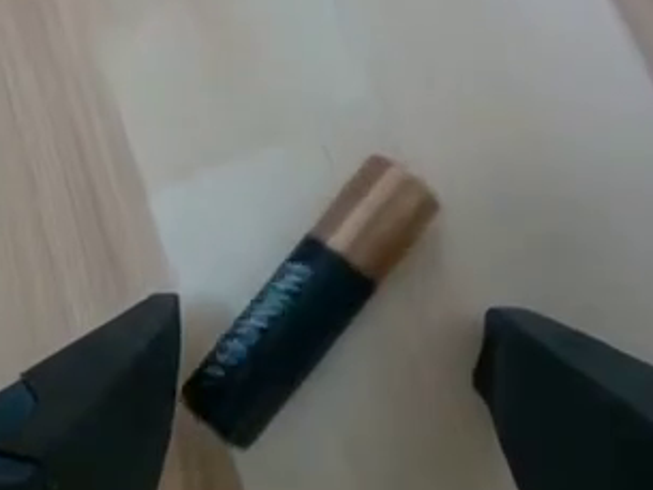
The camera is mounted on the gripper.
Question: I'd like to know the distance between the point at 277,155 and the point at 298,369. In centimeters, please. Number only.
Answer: 3.6

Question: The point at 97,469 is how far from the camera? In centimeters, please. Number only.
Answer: 7.0

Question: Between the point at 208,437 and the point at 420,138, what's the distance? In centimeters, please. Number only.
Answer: 5.9

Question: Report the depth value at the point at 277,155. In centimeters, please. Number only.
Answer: 11.5

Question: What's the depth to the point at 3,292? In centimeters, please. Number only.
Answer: 11.4

